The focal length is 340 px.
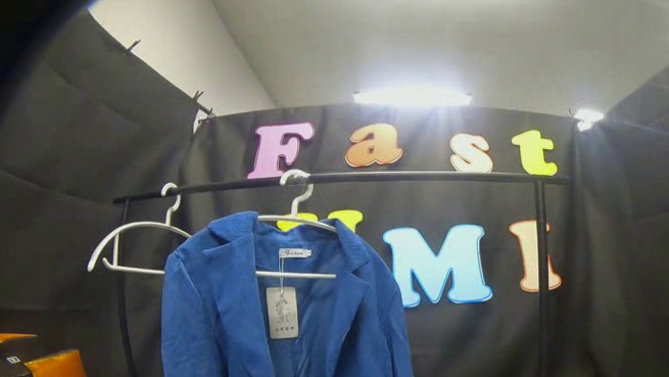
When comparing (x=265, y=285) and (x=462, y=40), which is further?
(x=462, y=40)

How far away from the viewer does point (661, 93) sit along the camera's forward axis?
650 mm

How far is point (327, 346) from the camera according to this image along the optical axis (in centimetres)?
47.5

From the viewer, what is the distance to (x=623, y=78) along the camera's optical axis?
2038mm

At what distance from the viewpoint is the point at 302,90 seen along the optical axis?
10.388ft

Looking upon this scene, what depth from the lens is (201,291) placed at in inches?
16.32

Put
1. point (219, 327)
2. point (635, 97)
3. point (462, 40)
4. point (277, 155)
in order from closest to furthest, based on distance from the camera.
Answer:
point (219, 327) → point (635, 97) → point (277, 155) → point (462, 40)

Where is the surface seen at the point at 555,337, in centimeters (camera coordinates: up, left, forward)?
(-56.5, -72.6, 80.8)

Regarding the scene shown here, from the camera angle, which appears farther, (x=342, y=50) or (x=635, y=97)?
(x=342, y=50)

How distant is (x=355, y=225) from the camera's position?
1147mm

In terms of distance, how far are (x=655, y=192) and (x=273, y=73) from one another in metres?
3.03

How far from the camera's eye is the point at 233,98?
2864 mm

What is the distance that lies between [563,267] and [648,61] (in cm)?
261.6

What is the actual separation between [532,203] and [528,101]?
2372 mm

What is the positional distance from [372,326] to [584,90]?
3.29m

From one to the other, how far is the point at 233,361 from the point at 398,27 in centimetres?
260.8

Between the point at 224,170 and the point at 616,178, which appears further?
the point at 224,170

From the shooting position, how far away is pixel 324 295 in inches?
20.27

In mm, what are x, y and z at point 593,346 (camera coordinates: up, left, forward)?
(-593, -852, 718)

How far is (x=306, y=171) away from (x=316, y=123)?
0.27m

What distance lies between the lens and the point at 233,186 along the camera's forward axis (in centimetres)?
58.2

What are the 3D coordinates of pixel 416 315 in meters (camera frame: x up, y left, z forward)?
(-0.457, -0.247, 0.947)

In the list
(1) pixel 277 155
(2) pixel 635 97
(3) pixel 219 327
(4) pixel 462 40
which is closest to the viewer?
(3) pixel 219 327
